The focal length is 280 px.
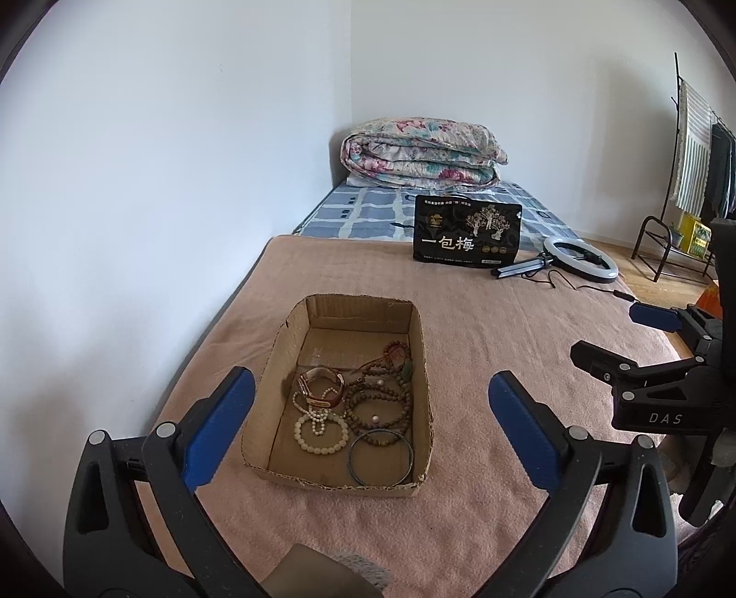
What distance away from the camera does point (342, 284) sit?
1.790ft

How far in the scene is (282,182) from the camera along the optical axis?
71.3cm

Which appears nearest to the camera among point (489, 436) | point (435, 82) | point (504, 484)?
point (504, 484)

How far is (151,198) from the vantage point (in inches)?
11.20

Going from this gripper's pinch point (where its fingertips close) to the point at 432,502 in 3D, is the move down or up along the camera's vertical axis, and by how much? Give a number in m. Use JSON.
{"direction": "down", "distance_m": 0.182}

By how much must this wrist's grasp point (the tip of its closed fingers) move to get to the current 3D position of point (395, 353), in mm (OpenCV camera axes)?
(37, 53, 261)

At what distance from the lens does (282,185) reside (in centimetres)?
71.5

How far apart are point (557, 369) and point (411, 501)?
293 millimetres

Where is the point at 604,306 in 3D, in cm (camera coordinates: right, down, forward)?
(53.5, 3.6, 48.0)

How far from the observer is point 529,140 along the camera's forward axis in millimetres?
1366

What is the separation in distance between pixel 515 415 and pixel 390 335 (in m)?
0.340

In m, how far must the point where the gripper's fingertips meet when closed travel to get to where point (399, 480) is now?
0.196

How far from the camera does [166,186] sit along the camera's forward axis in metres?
0.311

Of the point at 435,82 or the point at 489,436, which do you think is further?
the point at 435,82

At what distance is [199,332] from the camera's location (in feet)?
1.387

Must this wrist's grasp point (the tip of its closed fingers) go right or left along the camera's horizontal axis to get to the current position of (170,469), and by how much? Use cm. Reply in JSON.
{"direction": "left", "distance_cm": 5.2}

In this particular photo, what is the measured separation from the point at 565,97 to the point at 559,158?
1.417 ft

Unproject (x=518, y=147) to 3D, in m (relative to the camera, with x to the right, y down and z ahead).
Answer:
(0.918, -0.873, 1.408)

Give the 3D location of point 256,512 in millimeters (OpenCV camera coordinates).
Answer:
(-115, 228, 208)

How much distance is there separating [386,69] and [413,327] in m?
1.573

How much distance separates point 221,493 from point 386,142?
1238 millimetres

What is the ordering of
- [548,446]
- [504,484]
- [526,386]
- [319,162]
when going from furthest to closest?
[319,162], [526,386], [504,484], [548,446]

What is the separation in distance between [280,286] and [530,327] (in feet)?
1.553

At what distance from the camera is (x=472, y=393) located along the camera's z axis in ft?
1.106

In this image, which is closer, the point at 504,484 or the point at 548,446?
the point at 548,446

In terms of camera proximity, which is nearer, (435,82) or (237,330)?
(237,330)

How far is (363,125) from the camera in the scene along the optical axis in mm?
1070
